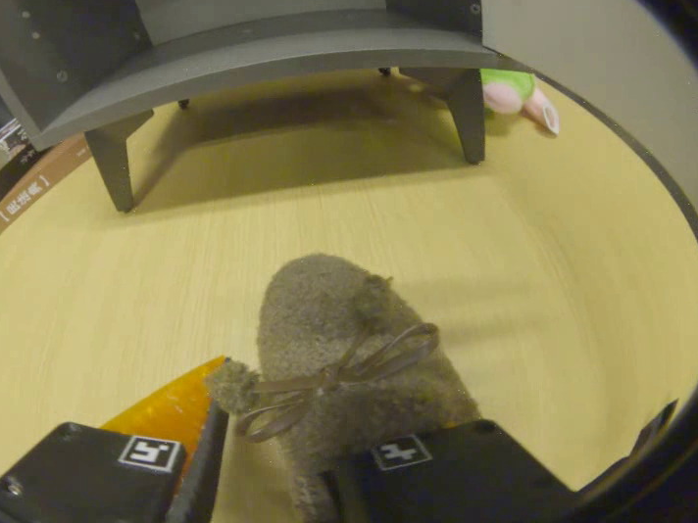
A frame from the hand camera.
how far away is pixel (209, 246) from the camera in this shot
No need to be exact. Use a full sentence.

The z-distance from the camera to pixel (209, 246) is 23 cm.

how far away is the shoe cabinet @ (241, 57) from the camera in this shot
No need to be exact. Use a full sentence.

The shoe cabinet @ (241, 57) sits 17 cm from the camera.

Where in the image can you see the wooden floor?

(104, 302)

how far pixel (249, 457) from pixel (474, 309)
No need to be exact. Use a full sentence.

The distance of pixel (249, 457) from pixel (474, 309) is about 16 cm.

